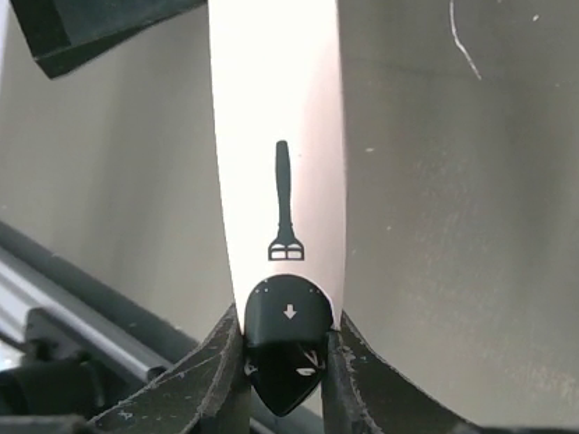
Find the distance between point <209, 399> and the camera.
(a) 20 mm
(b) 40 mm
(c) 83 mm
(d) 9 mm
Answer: c
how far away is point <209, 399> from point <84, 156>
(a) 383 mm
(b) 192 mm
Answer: a
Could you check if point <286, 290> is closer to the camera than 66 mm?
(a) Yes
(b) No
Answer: b
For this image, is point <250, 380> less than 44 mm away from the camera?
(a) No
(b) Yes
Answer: a
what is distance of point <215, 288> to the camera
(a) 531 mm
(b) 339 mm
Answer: b
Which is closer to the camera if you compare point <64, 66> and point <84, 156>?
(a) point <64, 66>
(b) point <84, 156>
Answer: a
